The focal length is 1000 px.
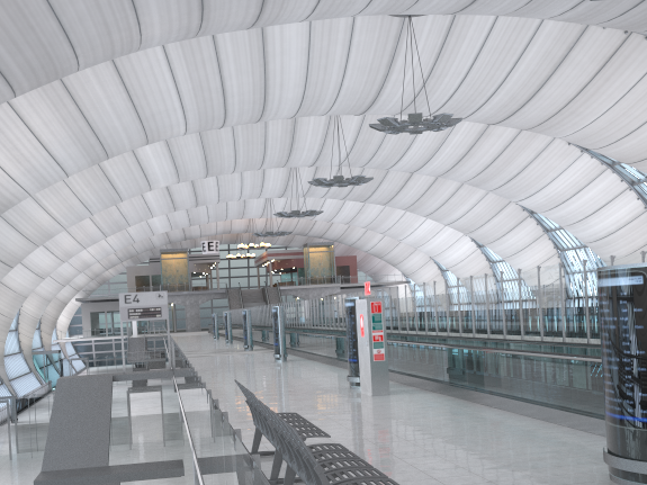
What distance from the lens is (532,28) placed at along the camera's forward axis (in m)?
45.4

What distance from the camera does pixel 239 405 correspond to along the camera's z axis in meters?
18.2

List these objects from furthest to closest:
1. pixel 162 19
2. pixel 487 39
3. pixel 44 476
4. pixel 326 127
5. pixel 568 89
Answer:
1. pixel 326 127
2. pixel 568 89
3. pixel 487 39
4. pixel 162 19
5. pixel 44 476

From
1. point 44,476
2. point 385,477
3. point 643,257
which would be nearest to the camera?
point 385,477

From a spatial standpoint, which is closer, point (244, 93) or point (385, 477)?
point (385, 477)

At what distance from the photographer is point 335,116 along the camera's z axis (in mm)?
63566

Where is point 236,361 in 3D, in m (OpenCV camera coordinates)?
(-3.08, 4.26, 35.61)

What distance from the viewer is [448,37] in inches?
1799

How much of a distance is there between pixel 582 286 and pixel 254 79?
32.6 m

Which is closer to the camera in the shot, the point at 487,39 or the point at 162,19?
the point at 162,19

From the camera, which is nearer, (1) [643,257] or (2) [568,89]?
(1) [643,257]

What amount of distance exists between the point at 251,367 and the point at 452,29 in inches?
830

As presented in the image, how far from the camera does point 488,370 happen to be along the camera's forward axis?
51.2ft

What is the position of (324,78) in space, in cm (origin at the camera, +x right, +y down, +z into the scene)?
(8, -768, 4741)

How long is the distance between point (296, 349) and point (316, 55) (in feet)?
48.1

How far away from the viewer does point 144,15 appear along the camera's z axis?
99.3 ft

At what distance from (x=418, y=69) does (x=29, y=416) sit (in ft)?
85.5

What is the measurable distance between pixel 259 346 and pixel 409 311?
83.5 feet

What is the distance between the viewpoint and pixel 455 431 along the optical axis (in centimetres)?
1258

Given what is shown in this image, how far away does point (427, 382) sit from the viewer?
745 inches

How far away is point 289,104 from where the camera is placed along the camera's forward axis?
163 feet

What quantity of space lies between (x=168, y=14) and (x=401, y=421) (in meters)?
20.0

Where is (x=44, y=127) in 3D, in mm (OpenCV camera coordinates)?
(-12080, -4944, 44370)
